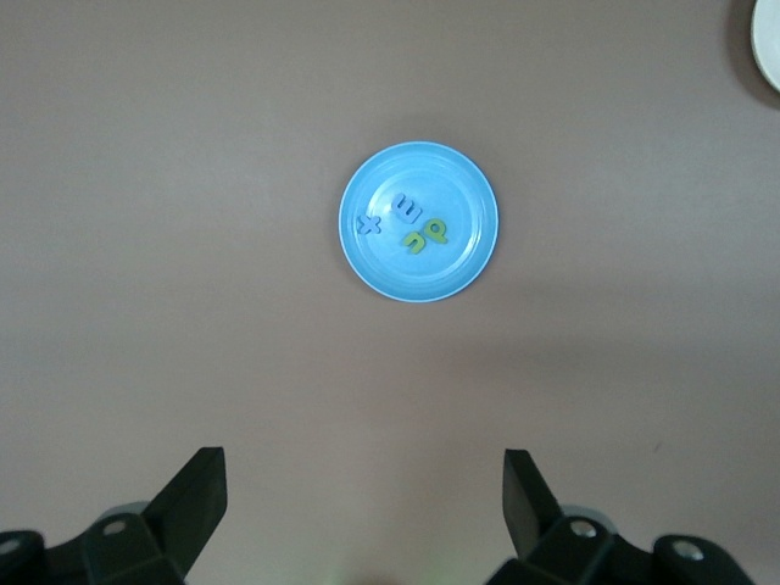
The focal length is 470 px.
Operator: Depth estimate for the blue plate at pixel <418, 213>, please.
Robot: Approx. 23.9 in
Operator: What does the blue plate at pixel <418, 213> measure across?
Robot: Approx. 7.8 in
